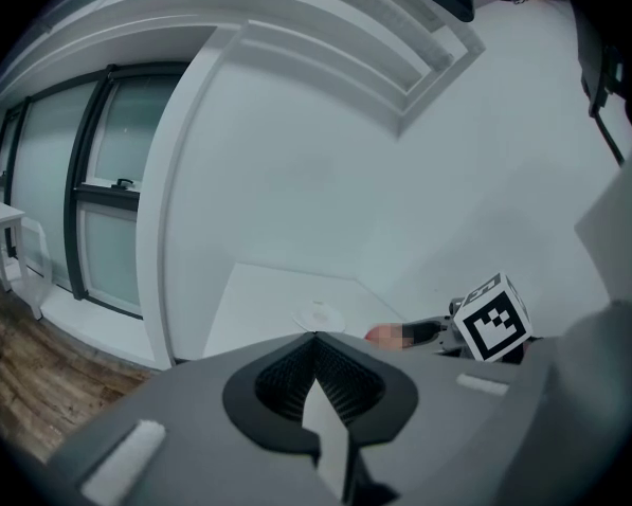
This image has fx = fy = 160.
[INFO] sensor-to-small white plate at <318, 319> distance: 397 millimetres
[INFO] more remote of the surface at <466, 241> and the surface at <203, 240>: the surface at <203, 240>
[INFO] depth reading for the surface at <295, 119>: 548 millimetres
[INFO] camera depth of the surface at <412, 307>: 505 millimetres
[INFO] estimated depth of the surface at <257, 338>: 282 millimetres
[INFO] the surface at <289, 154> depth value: 583 millimetres
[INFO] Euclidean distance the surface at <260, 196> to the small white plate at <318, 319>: 496 millimetres
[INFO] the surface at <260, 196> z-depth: 595 millimetres
